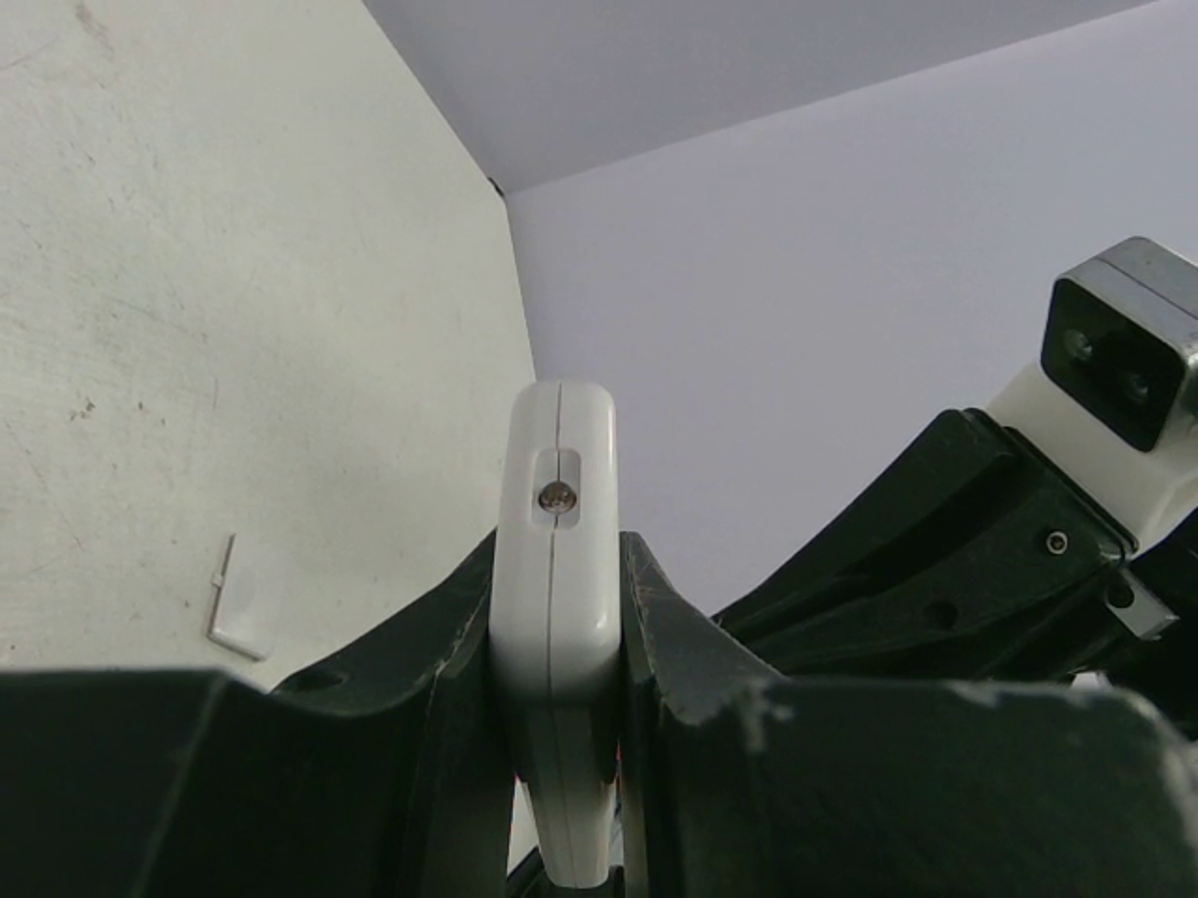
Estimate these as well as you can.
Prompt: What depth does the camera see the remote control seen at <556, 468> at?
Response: Looks like 10 cm.

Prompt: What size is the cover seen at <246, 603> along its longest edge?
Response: close to 5 cm

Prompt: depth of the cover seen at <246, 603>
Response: Its depth is about 32 cm.

